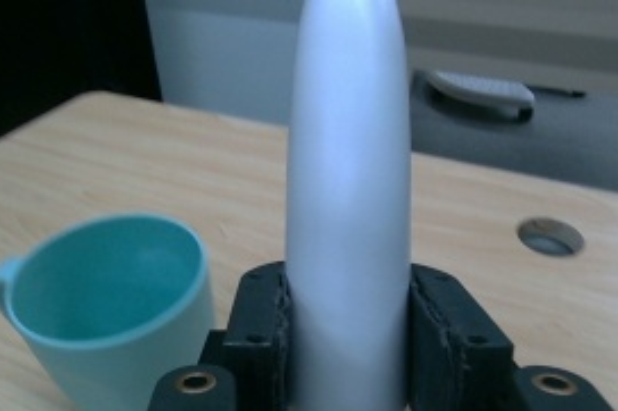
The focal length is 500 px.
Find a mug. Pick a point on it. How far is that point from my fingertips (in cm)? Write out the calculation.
Where the fingertips would meet: pixel (340, 300), depth ≈ 11.2 cm
Mug: pixel (110, 312), depth ≈ 26.9 cm
Ahead = object depth − fingertip depth = 26.9 − 11.2 = 15.7 cm
Right of the fingertips ≈ -11.3 cm
Down from the fingertips ≈ 1.5 cm
Straight-line distance = √(ahead² + right² + down²) = √(15.7² + (-11.3)² + 1.5²) = 19.4 cm
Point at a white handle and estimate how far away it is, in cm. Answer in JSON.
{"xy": [348, 273], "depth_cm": 8.8}
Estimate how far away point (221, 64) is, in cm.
123.2
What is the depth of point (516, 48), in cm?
115.8
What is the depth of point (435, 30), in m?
1.201
